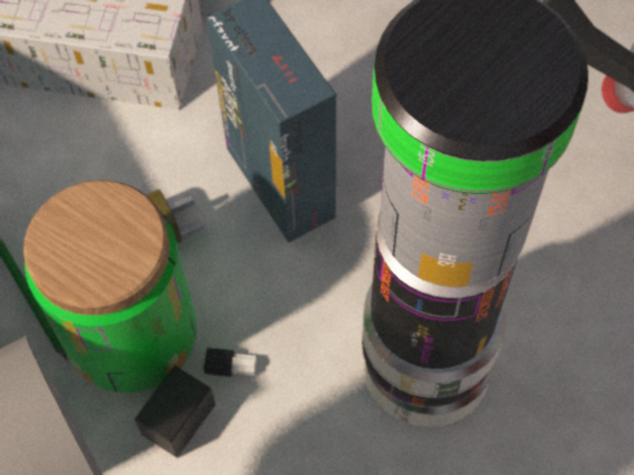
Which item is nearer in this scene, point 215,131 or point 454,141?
point 454,141

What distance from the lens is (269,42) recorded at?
71.5 cm

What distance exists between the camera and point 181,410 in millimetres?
739

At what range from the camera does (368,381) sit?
0.77m

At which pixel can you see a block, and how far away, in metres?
(175, 411), 0.739 metres

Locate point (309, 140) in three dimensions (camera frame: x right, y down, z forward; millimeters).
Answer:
(-5, -60, 725)

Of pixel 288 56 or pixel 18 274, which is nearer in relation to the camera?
pixel 288 56

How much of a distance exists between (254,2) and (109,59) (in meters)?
0.15

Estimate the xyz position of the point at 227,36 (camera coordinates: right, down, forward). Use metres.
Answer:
(-0.055, -0.123, 0.717)

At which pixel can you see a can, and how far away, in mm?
(477,91), 456 mm

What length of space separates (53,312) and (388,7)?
39.4cm

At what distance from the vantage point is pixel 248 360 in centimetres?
77.8

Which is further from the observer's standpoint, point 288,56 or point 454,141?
point 288,56

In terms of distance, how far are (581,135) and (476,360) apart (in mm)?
263

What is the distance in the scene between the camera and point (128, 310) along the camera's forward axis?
26.50 inches

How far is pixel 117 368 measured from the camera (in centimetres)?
73.5

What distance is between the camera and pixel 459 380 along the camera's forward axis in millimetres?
679

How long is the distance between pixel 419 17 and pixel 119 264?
0.884 ft

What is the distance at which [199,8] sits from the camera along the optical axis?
89.5cm
